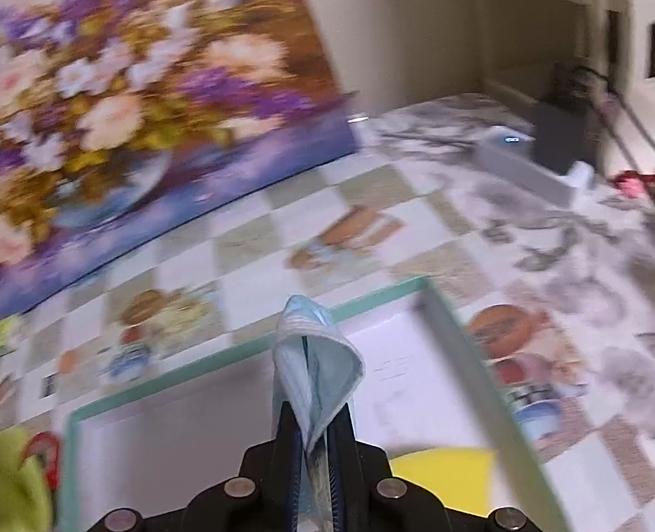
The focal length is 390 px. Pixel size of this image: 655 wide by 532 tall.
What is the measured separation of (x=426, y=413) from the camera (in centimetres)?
21.6

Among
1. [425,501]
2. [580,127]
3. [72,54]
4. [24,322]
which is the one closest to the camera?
[425,501]

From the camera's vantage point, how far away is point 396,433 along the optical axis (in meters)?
0.212

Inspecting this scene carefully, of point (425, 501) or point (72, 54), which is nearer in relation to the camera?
point (425, 501)

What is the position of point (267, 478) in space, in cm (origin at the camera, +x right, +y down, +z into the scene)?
(-1.3, 4.8, 7.7)

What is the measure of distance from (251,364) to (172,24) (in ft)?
1.154

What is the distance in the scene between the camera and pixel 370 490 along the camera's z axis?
72mm

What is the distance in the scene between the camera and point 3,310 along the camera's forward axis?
39.5cm

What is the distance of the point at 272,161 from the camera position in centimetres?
41.7

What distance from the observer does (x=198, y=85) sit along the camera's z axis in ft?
1.188

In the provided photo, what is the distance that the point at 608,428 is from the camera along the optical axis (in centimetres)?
17.7

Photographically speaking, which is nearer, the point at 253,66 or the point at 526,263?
the point at 526,263

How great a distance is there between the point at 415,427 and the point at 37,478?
29.3 cm

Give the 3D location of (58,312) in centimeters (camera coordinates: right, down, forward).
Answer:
(-32.5, 4.8, 38.2)

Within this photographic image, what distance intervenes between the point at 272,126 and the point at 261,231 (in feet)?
0.405

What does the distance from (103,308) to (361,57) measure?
0.440m

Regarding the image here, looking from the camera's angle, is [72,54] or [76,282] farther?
[76,282]

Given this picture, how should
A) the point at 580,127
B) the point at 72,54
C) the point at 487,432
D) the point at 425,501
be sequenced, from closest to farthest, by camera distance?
the point at 425,501, the point at 487,432, the point at 580,127, the point at 72,54

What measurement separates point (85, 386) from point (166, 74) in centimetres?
32.4

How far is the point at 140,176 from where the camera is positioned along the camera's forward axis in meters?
0.387

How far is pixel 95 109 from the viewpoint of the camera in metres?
0.341

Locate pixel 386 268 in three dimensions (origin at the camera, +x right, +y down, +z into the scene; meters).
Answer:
(0.047, 0.001, 0.307)

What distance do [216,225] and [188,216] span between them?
46 mm
